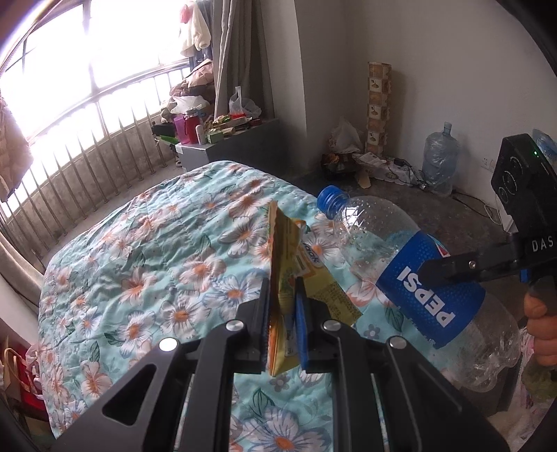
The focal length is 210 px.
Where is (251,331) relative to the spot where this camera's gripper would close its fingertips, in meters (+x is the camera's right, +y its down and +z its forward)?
(-0.010, 0.004, -0.052)

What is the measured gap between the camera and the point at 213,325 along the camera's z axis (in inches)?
8.00

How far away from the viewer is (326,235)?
27.6cm

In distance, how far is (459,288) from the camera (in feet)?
0.354

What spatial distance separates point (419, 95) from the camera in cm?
101.7

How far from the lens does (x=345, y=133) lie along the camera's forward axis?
136.7cm

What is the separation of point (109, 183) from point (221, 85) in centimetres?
148.1

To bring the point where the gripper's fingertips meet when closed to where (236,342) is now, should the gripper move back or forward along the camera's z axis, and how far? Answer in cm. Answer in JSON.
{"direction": "back", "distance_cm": 5.9}

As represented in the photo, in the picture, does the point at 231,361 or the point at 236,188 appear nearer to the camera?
the point at 231,361

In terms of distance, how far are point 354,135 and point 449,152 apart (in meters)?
0.706

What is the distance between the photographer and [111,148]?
4.795ft

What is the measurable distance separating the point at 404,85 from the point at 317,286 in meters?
1.666

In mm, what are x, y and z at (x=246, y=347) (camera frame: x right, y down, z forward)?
(-12, 42, 71)

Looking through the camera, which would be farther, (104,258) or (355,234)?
(104,258)

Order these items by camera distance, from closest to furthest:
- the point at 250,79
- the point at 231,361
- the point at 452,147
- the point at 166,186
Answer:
the point at 231,361 < the point at 166,186 < the point at 452,147 < the point at 250,79

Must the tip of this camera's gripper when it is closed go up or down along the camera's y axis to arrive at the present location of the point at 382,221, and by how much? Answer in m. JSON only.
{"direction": "up", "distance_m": 0.044}

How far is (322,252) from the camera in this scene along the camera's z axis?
0.257m

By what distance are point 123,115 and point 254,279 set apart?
2.190 metres

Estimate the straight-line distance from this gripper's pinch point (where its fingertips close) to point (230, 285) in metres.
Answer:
0.126

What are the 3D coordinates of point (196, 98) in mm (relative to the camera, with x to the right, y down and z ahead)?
(-582, -953, 1210)

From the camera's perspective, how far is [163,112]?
4.197 ft

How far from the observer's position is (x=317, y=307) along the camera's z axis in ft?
0.299

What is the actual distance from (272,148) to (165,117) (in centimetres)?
92.8

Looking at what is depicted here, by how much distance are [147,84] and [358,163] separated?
204.8 centimetres

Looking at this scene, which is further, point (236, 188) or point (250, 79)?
point (250, 79)

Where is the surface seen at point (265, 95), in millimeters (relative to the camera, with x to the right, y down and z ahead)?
(-90, -956, 1254)

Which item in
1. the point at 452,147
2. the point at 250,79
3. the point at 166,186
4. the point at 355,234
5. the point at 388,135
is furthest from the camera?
the point at 388,135
